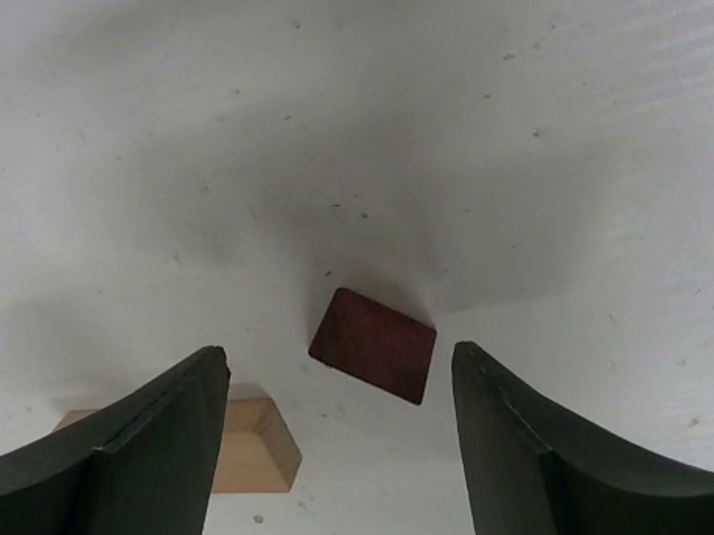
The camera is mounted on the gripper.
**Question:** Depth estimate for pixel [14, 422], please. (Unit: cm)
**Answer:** 24.4 centimeters, roughly.

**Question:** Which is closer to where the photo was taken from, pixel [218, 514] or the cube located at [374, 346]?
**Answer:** I'd say the cube located at [374, 346].

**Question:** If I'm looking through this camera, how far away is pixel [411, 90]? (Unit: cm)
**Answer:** 13.3 centimeters or so.

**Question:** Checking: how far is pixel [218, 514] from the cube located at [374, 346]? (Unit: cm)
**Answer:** My estimate is 13.6 centimeters.

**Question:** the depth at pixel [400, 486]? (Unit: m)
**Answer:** Roughly 0.208 meters.

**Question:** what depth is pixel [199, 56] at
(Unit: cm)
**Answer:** About 14.0 centimeters.

